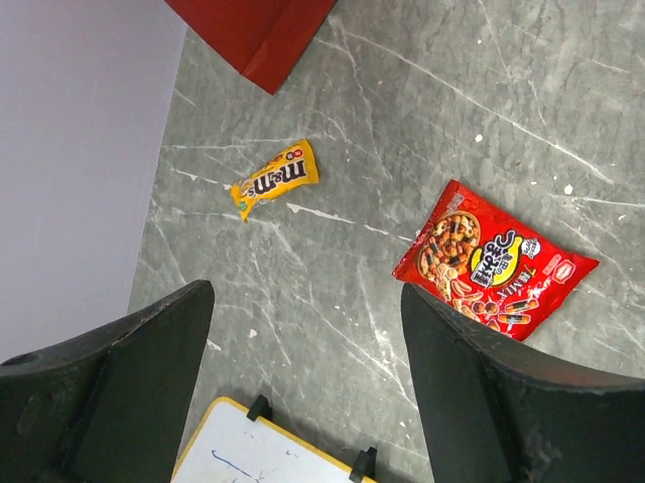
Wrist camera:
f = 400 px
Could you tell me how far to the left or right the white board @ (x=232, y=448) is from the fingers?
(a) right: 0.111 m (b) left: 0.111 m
b
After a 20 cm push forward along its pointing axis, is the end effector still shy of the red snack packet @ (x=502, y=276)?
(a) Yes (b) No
b
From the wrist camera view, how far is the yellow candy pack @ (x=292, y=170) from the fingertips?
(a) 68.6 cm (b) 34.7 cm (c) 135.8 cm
b
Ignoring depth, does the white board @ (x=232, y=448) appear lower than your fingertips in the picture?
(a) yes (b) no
a
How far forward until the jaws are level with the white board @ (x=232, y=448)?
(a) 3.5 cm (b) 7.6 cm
a
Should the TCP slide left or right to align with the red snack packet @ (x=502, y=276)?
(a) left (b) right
b
